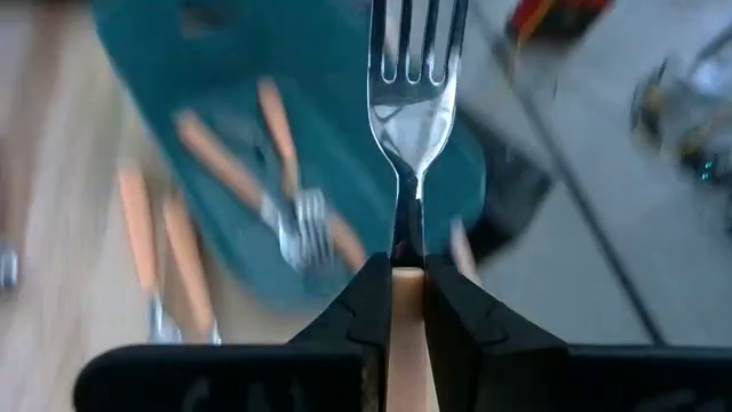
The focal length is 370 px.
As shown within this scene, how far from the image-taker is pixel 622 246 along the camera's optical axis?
1.482 m

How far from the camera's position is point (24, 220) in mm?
272

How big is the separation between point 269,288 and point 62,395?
14.0 cm

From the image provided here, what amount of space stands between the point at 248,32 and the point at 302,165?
13.2cm

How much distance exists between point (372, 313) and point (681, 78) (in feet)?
10.019

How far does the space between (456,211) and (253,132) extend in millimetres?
215

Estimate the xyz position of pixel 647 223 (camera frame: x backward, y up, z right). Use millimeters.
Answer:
(-1600, -71, 1216)

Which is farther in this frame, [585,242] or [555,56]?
[555,56]

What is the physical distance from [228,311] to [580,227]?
1.533 meters

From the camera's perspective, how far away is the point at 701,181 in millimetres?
1836

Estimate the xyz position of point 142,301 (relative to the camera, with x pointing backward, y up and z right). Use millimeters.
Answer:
(-268, -69, -166)

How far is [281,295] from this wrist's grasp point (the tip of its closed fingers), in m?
0.204

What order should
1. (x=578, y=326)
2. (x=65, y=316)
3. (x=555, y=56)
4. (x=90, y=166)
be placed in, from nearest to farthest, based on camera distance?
(x=65, y=316)
(x=90, y=166)
(x=578, y=326)
(x=555, y=56)

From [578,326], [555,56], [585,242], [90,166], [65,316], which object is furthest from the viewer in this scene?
[555,56]

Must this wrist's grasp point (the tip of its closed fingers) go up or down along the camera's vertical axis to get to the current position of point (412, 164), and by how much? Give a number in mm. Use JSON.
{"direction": "up", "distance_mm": 29}

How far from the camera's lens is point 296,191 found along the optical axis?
0.341 m

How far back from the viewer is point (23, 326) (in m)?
0.241

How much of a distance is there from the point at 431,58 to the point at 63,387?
294 millimetres

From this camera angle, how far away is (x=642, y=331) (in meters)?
1.281

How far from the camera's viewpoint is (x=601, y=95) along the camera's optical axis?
2.066 meters

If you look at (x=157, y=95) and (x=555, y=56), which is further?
(x=555, y=56)

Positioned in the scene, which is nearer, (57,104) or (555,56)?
(57,104)

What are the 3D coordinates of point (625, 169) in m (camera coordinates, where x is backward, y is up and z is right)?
(-1.757, 0.180, 1.224)

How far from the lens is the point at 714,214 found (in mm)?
1744

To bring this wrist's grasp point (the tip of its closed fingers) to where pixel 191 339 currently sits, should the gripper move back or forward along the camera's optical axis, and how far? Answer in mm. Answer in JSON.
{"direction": "forward", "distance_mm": 155}

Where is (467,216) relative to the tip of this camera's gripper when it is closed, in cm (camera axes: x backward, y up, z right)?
(-17.5, 1.1, 6.4)

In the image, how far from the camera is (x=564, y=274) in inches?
52.59
